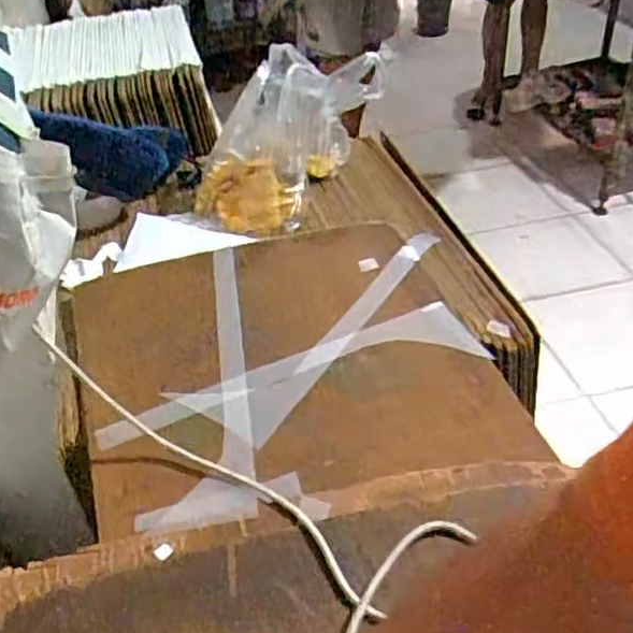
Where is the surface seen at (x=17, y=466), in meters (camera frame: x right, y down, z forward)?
(-0.401, 0.202, 0.921)

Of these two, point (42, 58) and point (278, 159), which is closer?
point (278, 159)

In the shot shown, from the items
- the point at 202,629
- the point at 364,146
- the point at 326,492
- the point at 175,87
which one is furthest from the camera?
the point at 175,87

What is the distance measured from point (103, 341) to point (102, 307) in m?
0.048

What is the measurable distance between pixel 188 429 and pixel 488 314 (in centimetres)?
38.9

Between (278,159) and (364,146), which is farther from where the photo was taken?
(364,146)

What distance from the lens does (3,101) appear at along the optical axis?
417 mm

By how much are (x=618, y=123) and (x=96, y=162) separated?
1.951 m

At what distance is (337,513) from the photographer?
662 mm

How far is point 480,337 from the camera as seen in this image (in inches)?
33.60

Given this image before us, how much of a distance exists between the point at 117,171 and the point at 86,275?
219 millimetres

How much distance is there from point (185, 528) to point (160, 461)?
82 millimetres

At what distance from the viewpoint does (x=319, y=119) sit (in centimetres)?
112.1

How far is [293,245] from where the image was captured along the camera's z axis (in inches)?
38.91

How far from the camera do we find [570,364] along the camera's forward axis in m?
1.912

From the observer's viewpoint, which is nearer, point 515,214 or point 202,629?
point 202,629

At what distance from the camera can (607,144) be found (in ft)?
8.176

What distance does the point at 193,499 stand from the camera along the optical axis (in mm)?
685

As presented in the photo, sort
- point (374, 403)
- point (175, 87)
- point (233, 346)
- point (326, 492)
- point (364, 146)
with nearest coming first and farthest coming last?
1. point (326, 492)
2. point (374, 403)
3. point (233, 346)
4. point (364, 146)
5. point (175, 87)

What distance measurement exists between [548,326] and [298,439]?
146.6cm

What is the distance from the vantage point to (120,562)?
24.92 inches

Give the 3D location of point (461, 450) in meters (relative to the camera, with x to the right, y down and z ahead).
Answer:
(0.146, 0.136, 0.721)

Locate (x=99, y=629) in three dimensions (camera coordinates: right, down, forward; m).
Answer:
(-0.185, 0.267, 0.584)
